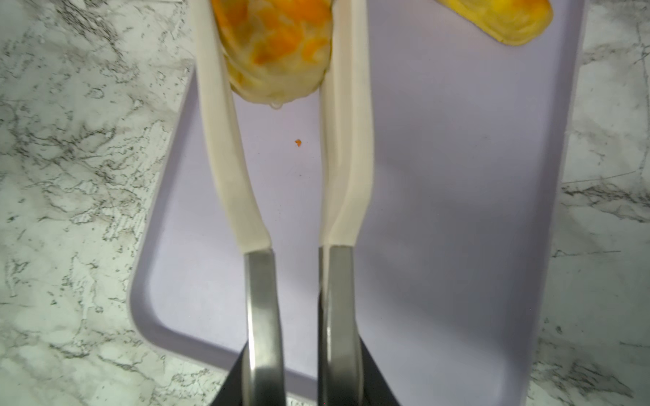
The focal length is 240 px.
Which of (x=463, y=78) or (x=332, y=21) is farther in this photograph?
(x=463, y=78)

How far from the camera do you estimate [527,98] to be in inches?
7.33

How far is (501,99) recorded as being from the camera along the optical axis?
18.6 centimetres

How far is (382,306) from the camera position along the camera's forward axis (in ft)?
0.570

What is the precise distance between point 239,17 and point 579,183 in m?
0.237

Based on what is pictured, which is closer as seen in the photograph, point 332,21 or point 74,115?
point 332,21

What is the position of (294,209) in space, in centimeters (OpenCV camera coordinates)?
(-2.3, 0.5, 17.9)

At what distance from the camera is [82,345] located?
0.566 feet

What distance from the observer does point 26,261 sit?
17.7 centimetres

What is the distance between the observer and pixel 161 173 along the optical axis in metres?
0.183

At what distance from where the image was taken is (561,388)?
0.568ft

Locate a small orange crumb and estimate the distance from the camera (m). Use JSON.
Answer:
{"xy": [298, 141], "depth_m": 0.183}

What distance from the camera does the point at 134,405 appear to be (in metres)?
0.170

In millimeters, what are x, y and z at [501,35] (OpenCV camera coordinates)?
(126, -113, 184)

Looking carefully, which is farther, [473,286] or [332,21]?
[473,286]

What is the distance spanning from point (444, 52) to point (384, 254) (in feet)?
0.492

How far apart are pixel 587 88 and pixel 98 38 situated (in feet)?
1.279

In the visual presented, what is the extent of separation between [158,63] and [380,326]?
10.27 inches
